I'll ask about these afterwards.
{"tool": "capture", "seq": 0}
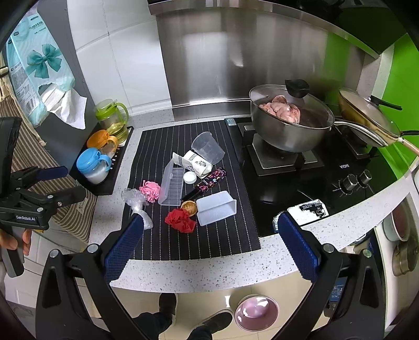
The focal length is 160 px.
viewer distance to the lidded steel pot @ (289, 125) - 283 millimetres
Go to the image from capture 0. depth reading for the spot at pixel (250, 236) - 306 millimetres
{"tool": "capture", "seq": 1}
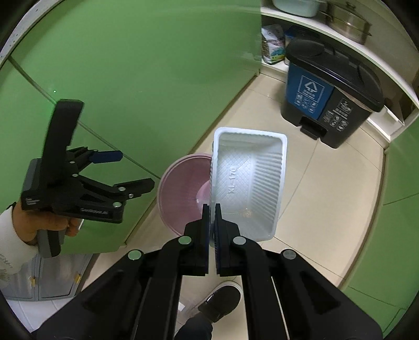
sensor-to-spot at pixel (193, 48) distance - 363 millimetres
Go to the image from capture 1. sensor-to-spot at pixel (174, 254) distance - 69 millimetres
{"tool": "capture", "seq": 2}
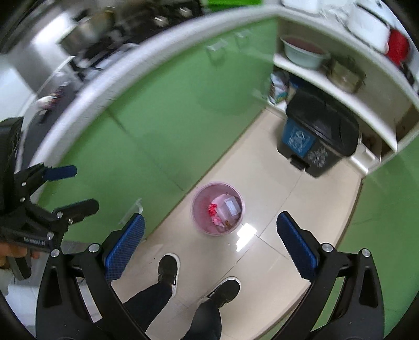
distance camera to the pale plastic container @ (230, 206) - 764 millimetres
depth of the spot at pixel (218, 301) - 599 millimetres
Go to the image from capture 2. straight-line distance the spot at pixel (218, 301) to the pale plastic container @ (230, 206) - 498 millimetres
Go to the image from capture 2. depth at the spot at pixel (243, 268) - 728 millimetres
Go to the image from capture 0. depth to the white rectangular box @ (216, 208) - 313 millimetres
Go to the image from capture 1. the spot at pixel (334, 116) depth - 472 millimetres
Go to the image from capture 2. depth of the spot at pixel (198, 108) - 521 millimetres
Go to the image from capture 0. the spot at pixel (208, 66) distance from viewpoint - 443 millimetres
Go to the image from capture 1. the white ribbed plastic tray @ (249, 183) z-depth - 166 millimetres
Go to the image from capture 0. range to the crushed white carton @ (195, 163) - 378 millimetres
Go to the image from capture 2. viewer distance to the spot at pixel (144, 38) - 307 millimetres
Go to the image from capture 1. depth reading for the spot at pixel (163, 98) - 404 millimetres
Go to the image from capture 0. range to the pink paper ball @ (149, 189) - 349 millimetres
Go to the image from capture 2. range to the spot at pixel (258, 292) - 660 millimetres
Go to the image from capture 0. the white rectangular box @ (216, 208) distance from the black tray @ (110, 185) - 316 millimetres
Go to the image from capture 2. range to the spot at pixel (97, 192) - 373 millimetres
